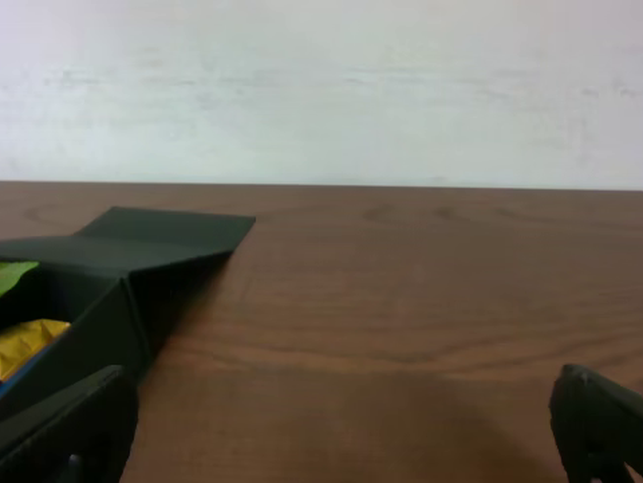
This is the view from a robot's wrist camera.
[request] From the jaws, how far left or right is the yellow cracker packet located at (x=7, y=350)?
[reply] Left: 7.4 inches
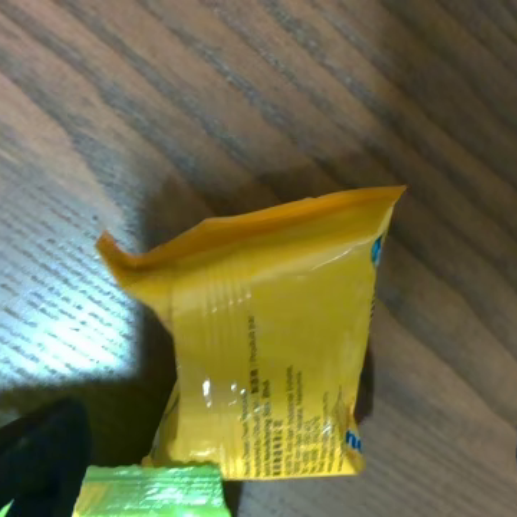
[request] From the jaws, how far left or right is the yellow cracker packet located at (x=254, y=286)?
[reply] Left: 0.3 inches
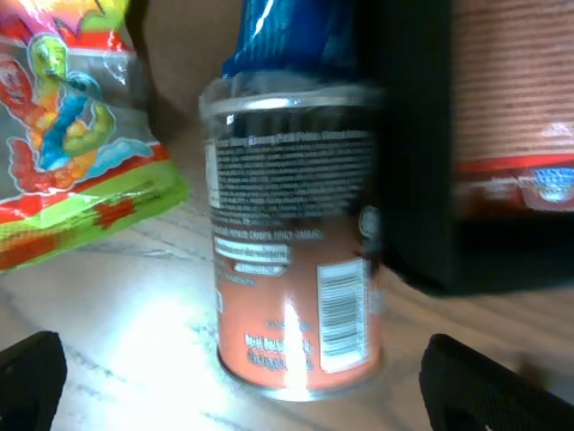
[request] From the jaws, how far left or right is the gummy bag located at (x=25, y=167)?
[reply] Left: 3.0 inches
